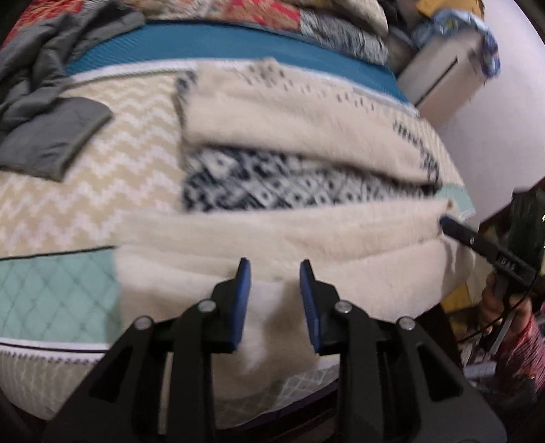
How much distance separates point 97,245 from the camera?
131 mm

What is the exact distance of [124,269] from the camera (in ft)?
0.38

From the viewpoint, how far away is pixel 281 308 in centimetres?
12.3

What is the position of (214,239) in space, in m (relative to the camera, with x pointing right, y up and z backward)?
(-0.040, -0.012, -0.143)

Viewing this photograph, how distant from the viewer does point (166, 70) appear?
253 millimetres

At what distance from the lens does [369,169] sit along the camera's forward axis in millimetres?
213

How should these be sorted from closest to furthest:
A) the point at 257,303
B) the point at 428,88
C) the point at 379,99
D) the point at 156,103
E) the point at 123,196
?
the point at 257,303 → the point at 123,196 → the point at 156,103 → the point at 379,99 → the point at 428,88

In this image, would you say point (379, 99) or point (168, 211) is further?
point (379, 99)

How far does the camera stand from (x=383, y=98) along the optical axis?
0.49 metres

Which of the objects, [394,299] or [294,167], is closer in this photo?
[394,299]

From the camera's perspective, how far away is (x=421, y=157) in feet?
0.80

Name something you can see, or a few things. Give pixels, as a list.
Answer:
- grey garment (51, 132)
- white cabinet (440, 76)
- beige zigzag cover (79, 177)
- blue band (214, 44)

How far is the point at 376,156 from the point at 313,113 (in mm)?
82

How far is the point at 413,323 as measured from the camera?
0.209ft

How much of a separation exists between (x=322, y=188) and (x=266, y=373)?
169 mm

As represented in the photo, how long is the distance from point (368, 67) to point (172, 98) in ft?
2.52

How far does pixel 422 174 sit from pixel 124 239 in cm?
34.2

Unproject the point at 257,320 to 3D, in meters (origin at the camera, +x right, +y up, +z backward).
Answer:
(-0.009, -0.058, -0.116)
